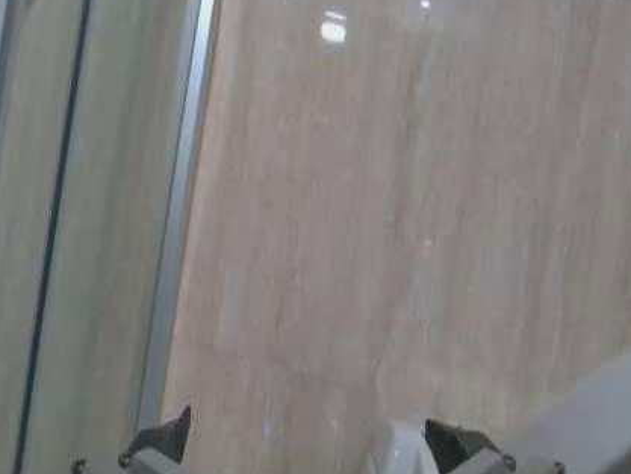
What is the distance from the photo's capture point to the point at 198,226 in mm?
859

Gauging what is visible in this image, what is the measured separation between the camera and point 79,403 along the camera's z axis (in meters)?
0.619

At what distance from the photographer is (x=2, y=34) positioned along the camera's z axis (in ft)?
1.287

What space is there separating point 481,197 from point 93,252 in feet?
2.089

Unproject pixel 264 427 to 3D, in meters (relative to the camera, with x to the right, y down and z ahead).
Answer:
(-0.091, 0.247, 0.827)

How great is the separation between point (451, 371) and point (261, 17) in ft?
1.886

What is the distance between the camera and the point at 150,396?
32.53 inches

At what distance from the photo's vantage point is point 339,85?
34.59 inches

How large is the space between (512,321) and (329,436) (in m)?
0.354

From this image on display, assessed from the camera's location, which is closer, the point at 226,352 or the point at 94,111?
the point at 94,111

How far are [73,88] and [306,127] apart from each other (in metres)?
0.471

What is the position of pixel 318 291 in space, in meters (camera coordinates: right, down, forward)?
(0.002, 0.072, 0.855)

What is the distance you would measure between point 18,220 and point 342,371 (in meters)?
0.562

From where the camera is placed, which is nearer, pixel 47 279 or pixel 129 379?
pixel 47 279

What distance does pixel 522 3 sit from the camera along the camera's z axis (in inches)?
35.11

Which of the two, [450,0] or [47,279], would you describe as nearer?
[47,279]

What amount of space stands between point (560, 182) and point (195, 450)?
724mm

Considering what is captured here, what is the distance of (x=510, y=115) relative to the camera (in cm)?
88.4

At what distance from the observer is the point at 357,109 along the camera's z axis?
877mm

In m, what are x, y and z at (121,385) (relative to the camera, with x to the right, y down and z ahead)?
(-0.315, 0.180, 0.766)

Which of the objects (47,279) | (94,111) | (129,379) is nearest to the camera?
(47,279)

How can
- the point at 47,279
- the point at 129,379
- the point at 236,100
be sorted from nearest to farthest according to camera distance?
the point at 47,279 < the point at 129,379 < the point at 236,100

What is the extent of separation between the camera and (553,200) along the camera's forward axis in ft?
2.889
